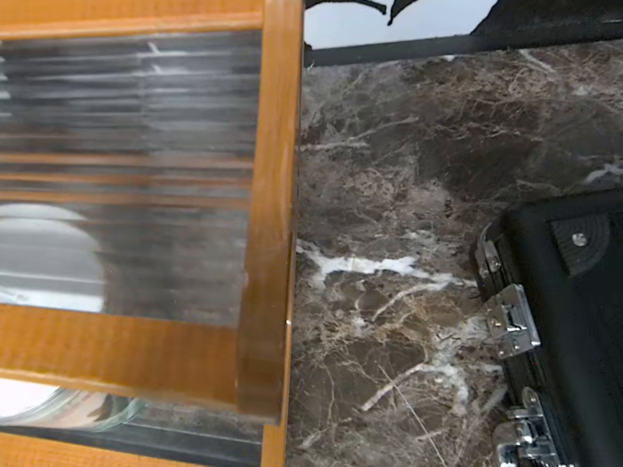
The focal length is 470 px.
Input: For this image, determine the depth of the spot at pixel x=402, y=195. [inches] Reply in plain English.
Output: The spot at pixel x=402, y=195 is at a depth of 12.6 in.
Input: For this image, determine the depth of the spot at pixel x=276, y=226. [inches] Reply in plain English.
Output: The spot at pixel x=276, y=226 is at a depth of 4.8 in.
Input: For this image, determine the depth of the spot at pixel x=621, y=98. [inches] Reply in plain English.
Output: The spot at pixel x=621, y=98 is at a depth of 13.8 in.
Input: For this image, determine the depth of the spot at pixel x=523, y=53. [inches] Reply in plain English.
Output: The spot at pixel x=523, y=53 is at a depth of 14.2 in.
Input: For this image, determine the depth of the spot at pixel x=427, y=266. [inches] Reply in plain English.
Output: The spot at pixel x=427, y=266 is at a depth of 12.0 in.
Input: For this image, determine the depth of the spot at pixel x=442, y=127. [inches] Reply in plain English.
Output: The spot at pixel x=442, y=127 is at a depth of 13.4 in.
